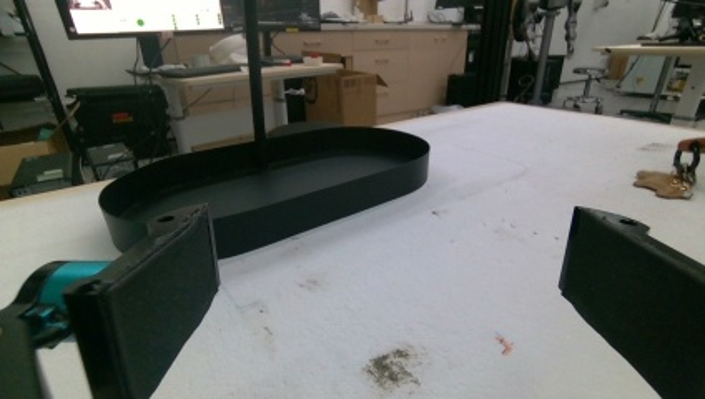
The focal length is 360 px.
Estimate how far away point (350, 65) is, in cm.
281.6
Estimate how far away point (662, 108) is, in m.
3.372
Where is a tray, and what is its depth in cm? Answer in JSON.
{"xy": [283, 185], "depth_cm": 35.4}
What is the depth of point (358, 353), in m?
0.168
